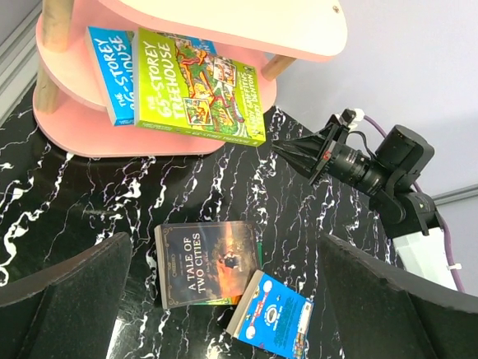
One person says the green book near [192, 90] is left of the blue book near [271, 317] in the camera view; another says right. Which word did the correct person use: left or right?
left

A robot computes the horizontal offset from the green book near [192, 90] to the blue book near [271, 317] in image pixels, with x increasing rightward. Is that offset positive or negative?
positive

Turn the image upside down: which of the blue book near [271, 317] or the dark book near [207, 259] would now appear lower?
the dark book

